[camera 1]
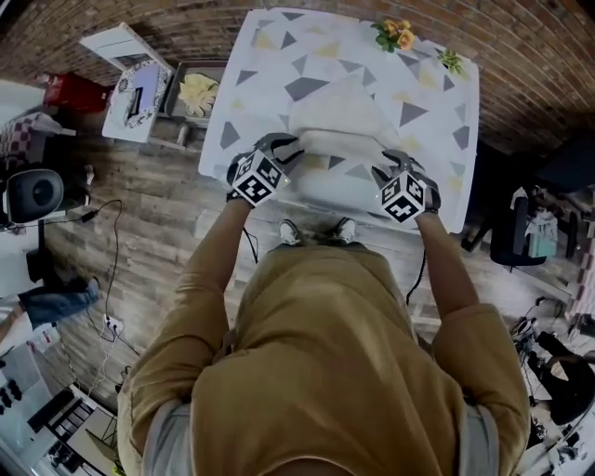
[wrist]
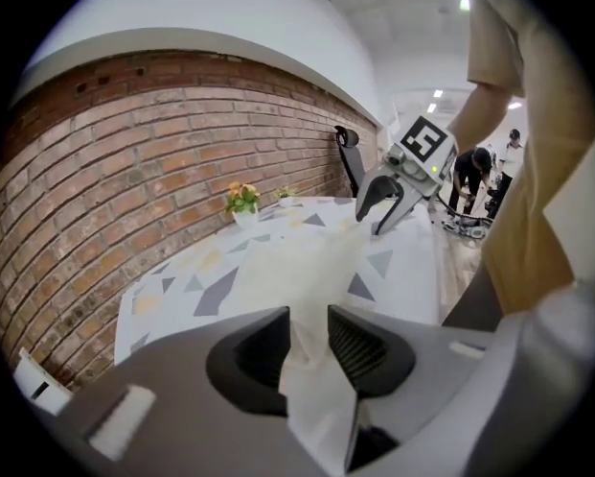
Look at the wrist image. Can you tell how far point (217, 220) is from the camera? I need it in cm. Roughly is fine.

Approximately 48 cm.

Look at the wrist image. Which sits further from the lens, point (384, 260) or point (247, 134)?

Point (247, 134).

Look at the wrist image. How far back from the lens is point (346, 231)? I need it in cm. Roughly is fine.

I'd estimate 33 cm.

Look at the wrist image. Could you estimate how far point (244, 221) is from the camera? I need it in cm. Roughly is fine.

Around 44 cm.

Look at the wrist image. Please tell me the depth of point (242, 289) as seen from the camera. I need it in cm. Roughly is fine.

Roughly 23 cm from the viewpoint.

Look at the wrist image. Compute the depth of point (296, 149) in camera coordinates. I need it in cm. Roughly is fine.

That's 71 cm.

